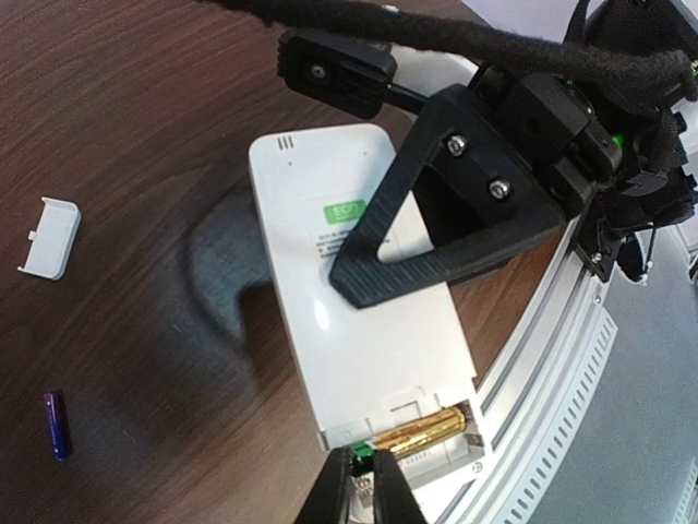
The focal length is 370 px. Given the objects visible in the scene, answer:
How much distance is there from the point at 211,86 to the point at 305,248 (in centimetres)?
24.5

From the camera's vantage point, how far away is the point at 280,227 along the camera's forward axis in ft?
0.374

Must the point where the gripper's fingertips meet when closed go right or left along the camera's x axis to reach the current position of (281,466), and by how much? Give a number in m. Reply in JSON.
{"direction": "left", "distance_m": 0.051}

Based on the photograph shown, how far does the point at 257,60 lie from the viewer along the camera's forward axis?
294 mm

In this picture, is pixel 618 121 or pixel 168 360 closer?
pixel 618 121

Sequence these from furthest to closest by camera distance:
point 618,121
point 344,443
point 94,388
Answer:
1. point 94,388
2. point 618,121
3. point 344,443

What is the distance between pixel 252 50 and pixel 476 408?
0.344 meters

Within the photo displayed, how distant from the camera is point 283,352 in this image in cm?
23.6

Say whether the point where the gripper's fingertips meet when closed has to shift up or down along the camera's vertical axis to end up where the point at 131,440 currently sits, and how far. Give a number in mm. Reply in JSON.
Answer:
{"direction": "down", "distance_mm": 54}

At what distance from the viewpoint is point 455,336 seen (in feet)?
0.383

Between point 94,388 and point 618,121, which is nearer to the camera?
point 618,121

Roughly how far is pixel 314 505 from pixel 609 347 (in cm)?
40.2

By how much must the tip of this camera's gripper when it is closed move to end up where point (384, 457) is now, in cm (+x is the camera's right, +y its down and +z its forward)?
(0.5, -0.7, -1.0)

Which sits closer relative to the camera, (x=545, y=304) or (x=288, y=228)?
(x=288, y=228)

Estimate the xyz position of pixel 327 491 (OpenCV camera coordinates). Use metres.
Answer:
(-0.007, 0.047, 0.070)

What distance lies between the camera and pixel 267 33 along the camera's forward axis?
307 millimetres

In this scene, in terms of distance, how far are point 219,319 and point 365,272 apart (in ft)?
0.503

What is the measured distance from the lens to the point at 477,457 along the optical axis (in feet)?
0.355

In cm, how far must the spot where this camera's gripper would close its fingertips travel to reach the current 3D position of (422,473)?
3.0

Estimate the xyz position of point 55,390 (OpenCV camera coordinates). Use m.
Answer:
(-0.200, 0.077, 0.177)

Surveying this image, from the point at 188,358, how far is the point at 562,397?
323 millimetres

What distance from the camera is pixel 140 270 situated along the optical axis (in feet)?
0.715

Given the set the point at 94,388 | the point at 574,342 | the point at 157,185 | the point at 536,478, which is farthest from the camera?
the point at 574,342

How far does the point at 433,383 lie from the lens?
11.1 cm

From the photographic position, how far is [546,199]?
0.367ft

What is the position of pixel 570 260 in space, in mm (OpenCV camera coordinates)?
(232, -14, 356)

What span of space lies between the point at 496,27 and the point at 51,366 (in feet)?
2.245
